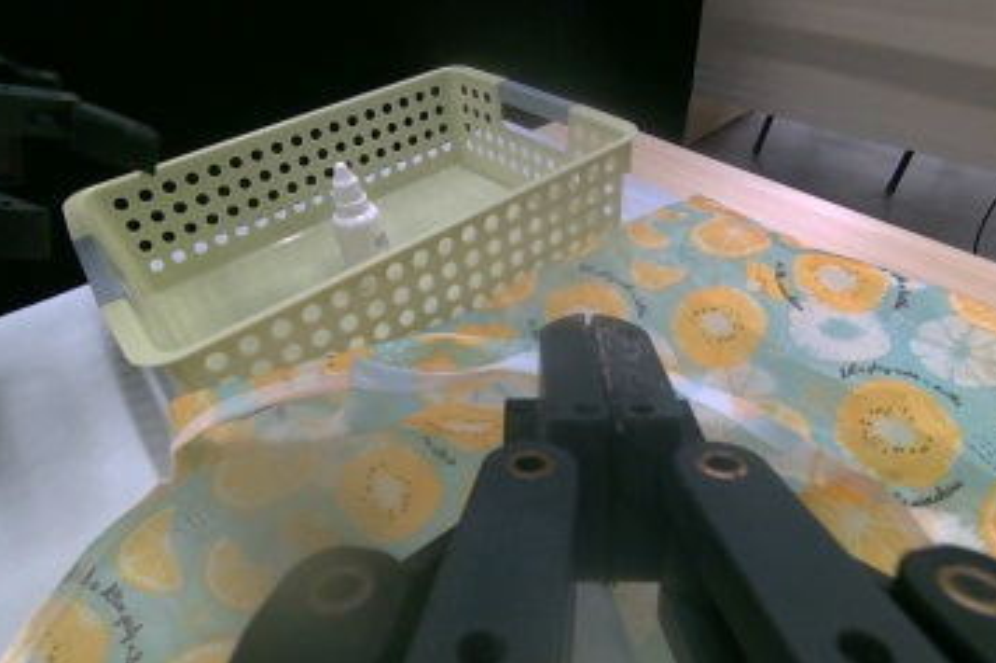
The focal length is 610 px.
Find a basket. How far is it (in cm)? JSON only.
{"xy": [230, 295], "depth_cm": 40.8}
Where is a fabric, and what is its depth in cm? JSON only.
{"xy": [935, 423], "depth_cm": 26.1}
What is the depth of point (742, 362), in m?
0.31
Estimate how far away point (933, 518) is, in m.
0.24
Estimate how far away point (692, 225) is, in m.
0.37
